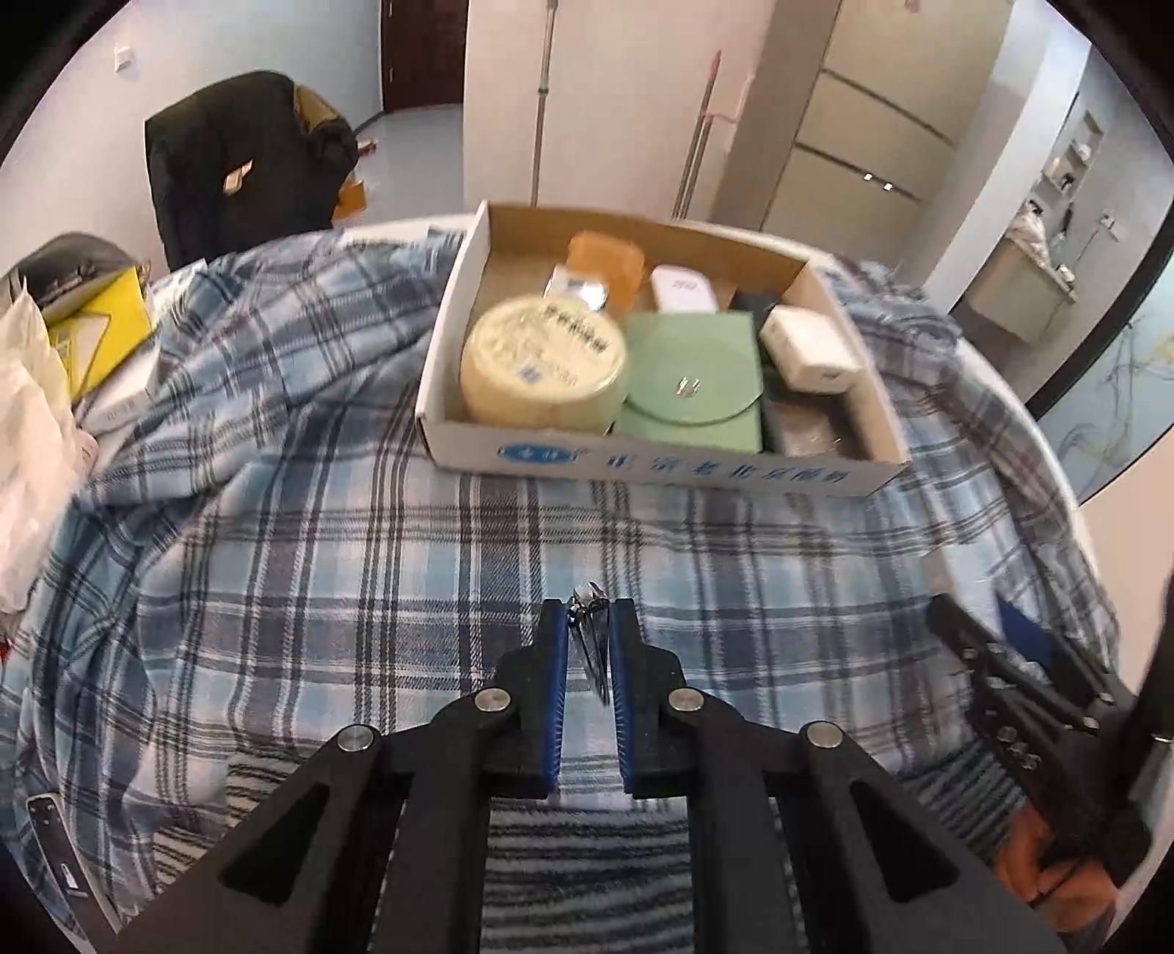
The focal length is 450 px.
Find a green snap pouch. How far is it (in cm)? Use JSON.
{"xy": [690, 381], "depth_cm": 21.4}
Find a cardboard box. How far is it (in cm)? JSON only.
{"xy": [660, 462], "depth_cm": 18.8}
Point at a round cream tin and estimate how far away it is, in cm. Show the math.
Position in the image: (543, 359)
Opposite edges: (461, 356), (628, 367)
Size in the image = √((628 - 461)² + (367 - 356)²) = 167 px
True size ≈ 6.8 cm
Depth = focal length · true size / size in the image = 450 · 6.8 / 167 = 18.3 cm
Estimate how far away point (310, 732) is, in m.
0.13
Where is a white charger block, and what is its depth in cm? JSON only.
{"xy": [807, 348], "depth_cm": 21.9}
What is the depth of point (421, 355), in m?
0.22
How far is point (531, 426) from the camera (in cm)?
17.1
